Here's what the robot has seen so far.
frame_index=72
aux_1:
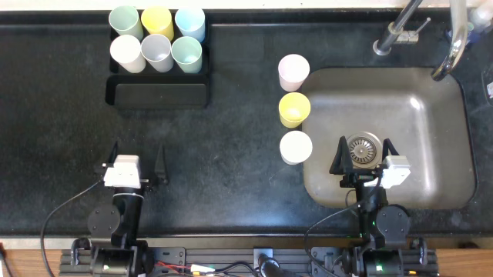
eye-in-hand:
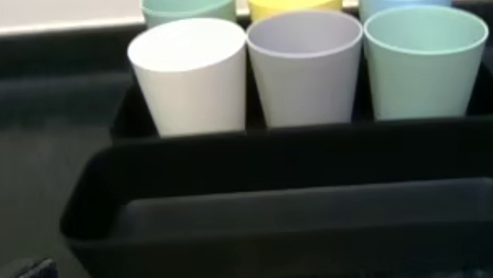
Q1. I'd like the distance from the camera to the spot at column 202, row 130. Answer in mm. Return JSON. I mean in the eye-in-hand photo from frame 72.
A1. {"value_mm": 347}

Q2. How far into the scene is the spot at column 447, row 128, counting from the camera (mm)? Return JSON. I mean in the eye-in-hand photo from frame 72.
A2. {"value_mm": 314}

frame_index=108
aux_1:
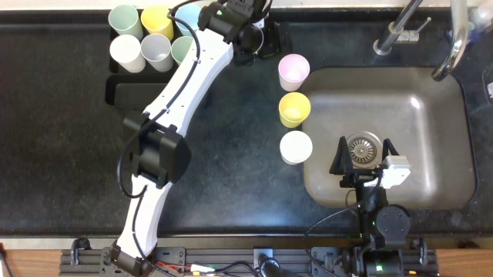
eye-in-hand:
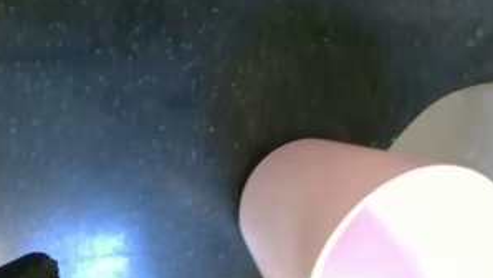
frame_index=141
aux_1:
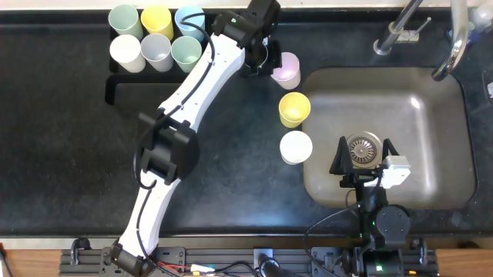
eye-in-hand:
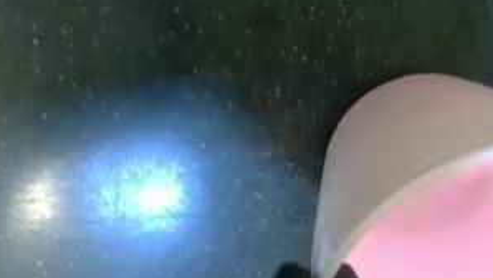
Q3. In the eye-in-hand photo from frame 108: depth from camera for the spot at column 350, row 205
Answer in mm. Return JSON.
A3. {"value_mm": 139}

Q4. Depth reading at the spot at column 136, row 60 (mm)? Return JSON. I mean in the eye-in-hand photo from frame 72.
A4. {"value_mm": 350}

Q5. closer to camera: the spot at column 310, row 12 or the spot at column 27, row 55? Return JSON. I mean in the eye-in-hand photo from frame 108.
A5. {"value": "spot at column 27, row 55"}

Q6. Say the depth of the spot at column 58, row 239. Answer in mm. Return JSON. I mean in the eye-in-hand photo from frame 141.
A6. {"value_mm": 145}

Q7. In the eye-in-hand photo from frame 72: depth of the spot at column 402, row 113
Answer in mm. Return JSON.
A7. {"value_mm": 337}

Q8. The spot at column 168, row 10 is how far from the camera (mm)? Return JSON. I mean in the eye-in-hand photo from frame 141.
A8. {"value_mm": 134}

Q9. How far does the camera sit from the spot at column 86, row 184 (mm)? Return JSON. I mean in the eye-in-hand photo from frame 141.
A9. {"value_mm": 143}

